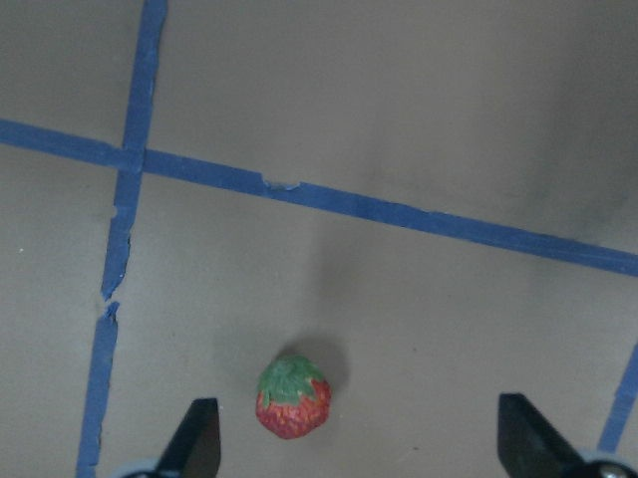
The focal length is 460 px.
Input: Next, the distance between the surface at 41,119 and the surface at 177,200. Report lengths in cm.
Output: roughly 6.4 cm
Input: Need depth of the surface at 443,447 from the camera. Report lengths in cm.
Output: roughly 22.2 cm
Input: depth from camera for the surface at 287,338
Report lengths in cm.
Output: roughly 21.0 cm
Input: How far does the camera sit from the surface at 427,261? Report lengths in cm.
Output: roughly 20.5 cm
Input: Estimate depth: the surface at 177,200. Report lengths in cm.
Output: roughly 19.7 cm
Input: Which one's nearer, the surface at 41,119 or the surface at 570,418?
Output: the surface at 41,119
